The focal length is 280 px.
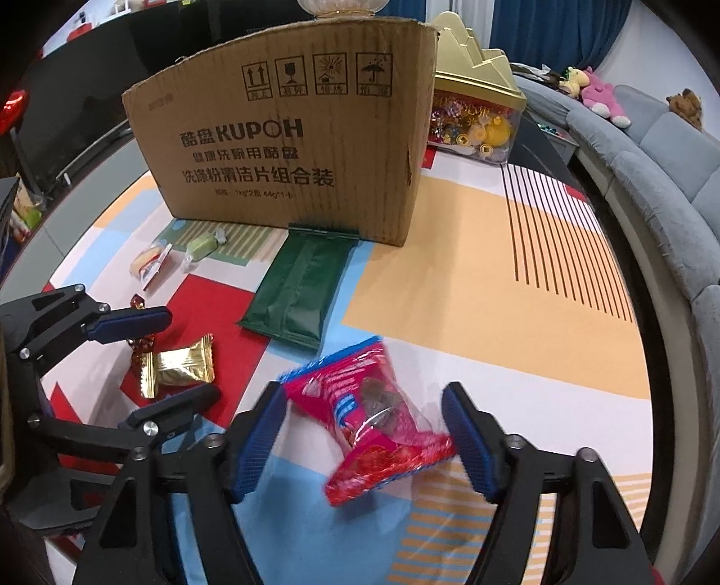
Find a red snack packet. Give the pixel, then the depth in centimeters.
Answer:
(374, 419), 10.1 centimeters

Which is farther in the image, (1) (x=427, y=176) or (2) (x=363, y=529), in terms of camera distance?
(1) (x=427, y=176)

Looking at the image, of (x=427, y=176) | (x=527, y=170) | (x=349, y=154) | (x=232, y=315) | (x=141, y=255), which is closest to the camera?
(x=349, y=154)

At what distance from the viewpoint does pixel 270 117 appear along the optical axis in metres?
0.123

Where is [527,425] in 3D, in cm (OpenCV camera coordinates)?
(8.9, 6.3, 12.3)

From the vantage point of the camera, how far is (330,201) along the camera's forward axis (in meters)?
0.172

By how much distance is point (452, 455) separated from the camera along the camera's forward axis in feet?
0.335

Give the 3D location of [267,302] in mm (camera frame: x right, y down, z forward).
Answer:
(-58, -5, 159)

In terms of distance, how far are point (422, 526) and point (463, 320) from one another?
118 millimetres

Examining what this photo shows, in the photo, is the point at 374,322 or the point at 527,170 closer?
the point at 374,322

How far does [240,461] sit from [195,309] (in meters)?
0.136

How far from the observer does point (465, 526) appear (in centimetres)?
9.6

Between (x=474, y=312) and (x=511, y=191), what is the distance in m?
0.182

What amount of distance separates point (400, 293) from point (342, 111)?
0.369 ft

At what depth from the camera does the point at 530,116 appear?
1.676 feet

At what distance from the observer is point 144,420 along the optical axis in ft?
0.277

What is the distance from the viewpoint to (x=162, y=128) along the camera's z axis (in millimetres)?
132

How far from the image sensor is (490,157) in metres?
0.276
